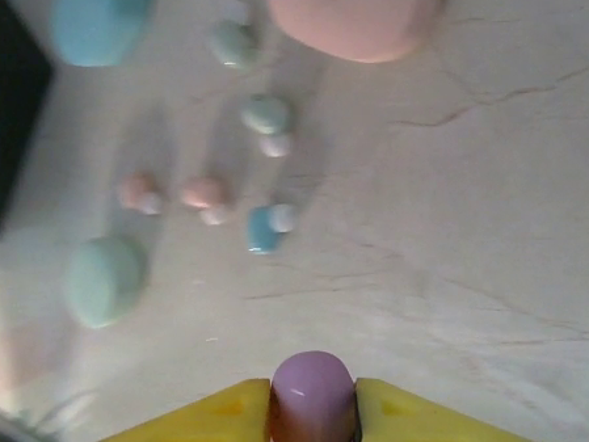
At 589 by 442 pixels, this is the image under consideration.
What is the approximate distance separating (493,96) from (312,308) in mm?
119

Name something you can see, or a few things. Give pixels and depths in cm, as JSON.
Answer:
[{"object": "marbled counter", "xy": [573, 224], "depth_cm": 16.1}]

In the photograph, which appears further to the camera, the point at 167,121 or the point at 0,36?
the point at 0,36

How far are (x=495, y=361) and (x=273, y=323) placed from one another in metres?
0.105

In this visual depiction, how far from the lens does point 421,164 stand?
18.7 cm

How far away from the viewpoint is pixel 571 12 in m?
0.149

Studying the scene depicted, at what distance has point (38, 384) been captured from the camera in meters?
0.428

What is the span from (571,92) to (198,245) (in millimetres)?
185

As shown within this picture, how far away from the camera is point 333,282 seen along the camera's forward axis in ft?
0.732

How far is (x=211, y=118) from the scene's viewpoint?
0.245 m

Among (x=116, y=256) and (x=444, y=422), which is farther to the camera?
(x=116, y=256)

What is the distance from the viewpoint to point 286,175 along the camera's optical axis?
8.88 inches

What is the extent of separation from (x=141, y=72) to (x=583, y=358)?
0.237 metres

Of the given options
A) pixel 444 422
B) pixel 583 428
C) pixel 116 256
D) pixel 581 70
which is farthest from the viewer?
pixel 116 256

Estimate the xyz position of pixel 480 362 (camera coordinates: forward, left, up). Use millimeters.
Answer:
(190, -69, -53)

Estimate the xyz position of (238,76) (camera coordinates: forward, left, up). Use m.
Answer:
(0.230, 0.025, 0.065)

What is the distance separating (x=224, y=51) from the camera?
0.216 m

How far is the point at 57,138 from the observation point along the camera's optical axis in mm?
332
